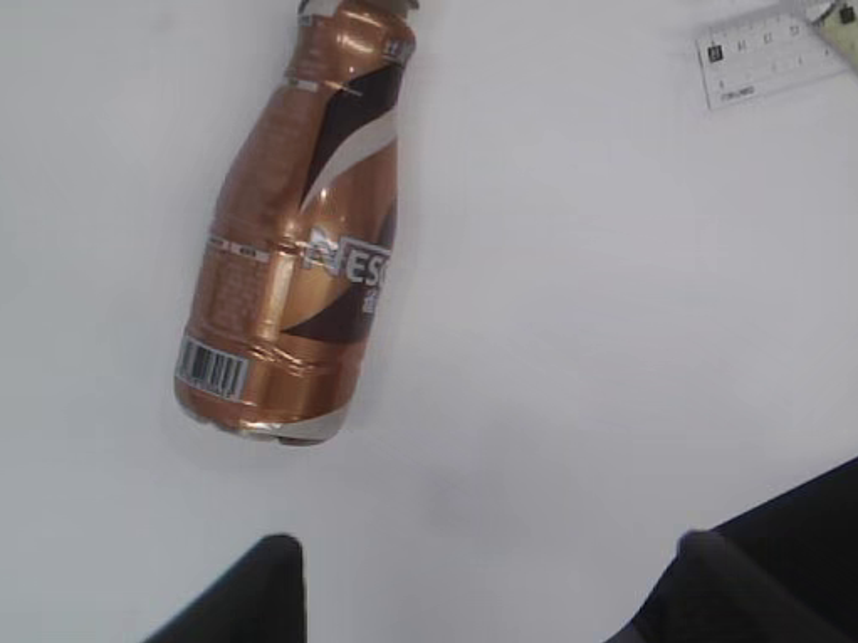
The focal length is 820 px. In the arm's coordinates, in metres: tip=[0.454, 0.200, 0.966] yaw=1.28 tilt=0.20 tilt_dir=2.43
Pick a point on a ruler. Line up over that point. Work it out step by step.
Ruler: pixel (758, 54)
Going straight down, the gripper lands at: (441, 362)
Error right in the picture ~ 0.115 m
Error up in the picture ~ 0.113 m
Picture right, in the arm's axes = (cos(yaw), sin(yaw)) = (cos(1.28), sin(1.28)) = (0.287, 0.958)
Picture up, in the arm's axes = (-sin(yaw), cos(yaw)) = (-0.958, 0.287)
Move = error right * picture right + error up * picture up = 0.115 * (0.287, 0.958) + 0.113 * (-0.958, 0.287) = (-0.075, 0.143) m
Target = tip + move = (0.454, 0.200) + (-0.075, 0.143) = (0.379, 0.343) m
Distance to move = sqrt((-0.075)**2 + 0.143**2) = 0.161 m
Lined up to begin with (within 0.02 m)? 0.161 >= 0.02, so no
